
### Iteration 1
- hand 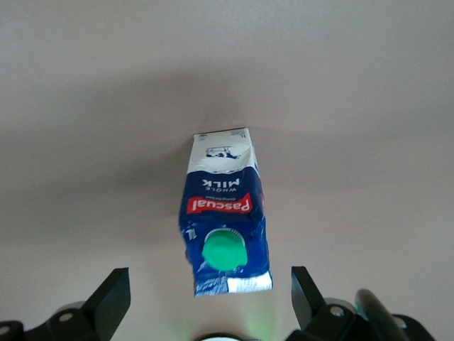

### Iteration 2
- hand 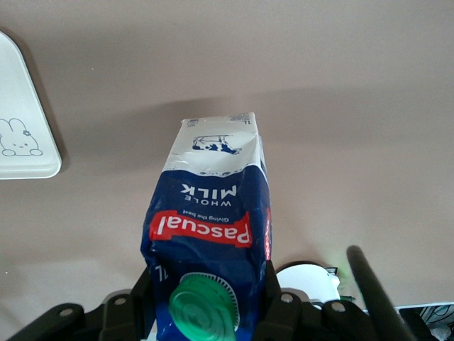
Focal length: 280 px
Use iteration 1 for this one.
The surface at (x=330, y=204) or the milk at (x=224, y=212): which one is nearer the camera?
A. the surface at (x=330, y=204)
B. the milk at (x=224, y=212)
B. the milk at (x=224, y=212)
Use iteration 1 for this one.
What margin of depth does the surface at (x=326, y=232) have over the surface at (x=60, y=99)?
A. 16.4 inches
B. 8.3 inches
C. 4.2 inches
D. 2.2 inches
C. 4.2 inches
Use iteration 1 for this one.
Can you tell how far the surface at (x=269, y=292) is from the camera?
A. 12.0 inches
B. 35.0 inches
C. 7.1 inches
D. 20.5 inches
D. 20.5 inches
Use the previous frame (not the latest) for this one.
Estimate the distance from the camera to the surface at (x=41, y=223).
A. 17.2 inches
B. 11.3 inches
A. 17.2 inches
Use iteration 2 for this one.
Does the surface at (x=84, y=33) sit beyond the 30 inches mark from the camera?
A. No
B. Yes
A. No
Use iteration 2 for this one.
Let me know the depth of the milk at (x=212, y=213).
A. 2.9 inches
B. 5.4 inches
B. 5.4 inches
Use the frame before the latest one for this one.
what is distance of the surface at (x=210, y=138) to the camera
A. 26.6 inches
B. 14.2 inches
B. 14.2 inches
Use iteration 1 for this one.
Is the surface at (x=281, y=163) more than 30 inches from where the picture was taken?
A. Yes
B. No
B. No
